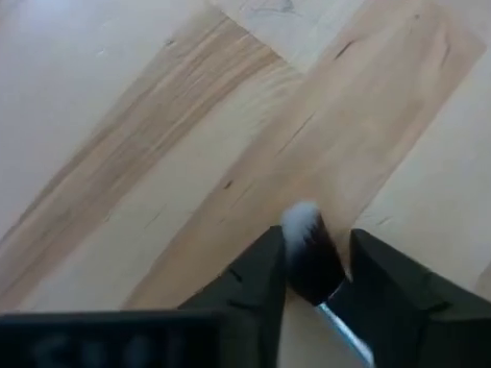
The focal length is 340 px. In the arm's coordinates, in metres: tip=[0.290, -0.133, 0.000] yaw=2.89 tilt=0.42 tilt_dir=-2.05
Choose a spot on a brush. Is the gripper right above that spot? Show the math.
Brush: pixel (315, 270)
Where the gripper would land: (320, 242)
Gap right in the image ≈ -0.003 m
Gap up in the image ≈ -0.008 m
Image right, in the arm's axes = (cos(yaw), sin(yaw)) = (cos(2.89), sin(2.89)) = (-0.969, 0.249)
Image up, in the arm's axes = (-sin(yaw), cos(yaw)) = (-0.249, -0.969)
Move = gap right × image right + gap up × image up = -0.003 × (-0.969, 0.249) + (-0.008) × (-0.249, -0.969) = (0.005, 0.007) m
New position = tip + move = (0.290, -0.133) + (0.005, 0.007) = (0.295, -0.126) m
Distance to move = √(0.005² + 0.007²) = 0.009 m
Lined up (within 0.02 m)? 0.009 < 0.02, so yes
